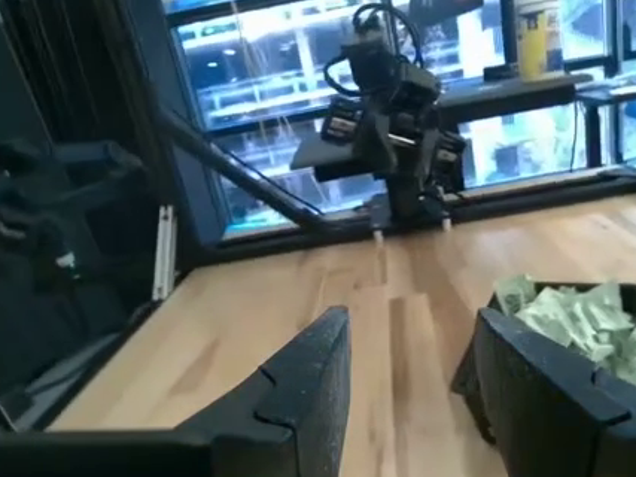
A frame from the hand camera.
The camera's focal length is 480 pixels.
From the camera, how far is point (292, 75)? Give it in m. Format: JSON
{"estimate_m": 3.86}
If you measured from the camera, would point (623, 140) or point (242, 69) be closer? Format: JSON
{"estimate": "point (623, 140)"}
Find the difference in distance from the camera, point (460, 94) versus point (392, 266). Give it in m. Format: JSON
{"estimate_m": 0.60}
